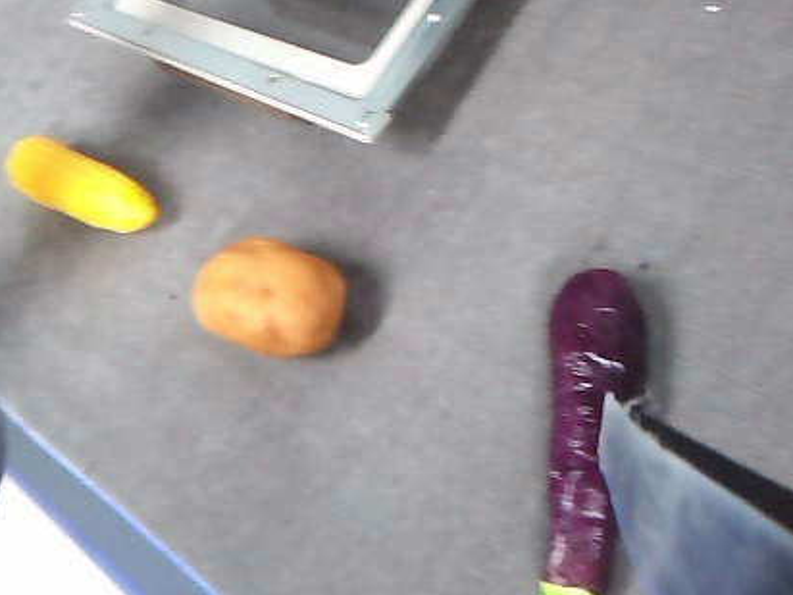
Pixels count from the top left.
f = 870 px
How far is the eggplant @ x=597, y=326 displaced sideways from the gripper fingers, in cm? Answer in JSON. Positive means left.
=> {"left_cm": -12.9}
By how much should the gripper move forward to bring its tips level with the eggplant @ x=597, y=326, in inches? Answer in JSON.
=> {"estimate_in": 9.5}
